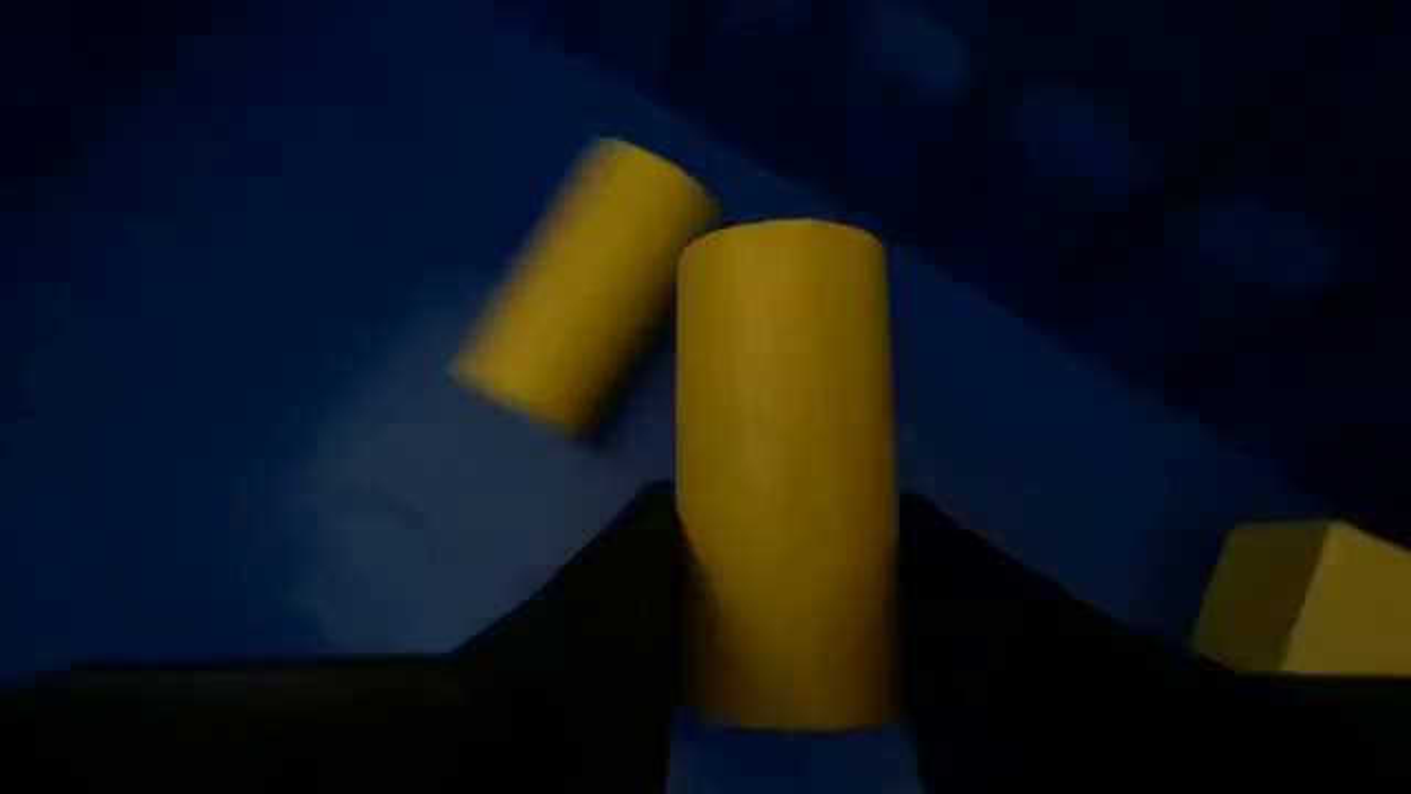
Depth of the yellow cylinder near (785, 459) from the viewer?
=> 89 millimetres
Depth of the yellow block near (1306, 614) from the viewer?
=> 118 millimetres
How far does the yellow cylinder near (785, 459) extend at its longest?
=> 64 millimetres
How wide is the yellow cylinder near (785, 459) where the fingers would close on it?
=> 29 millimetres
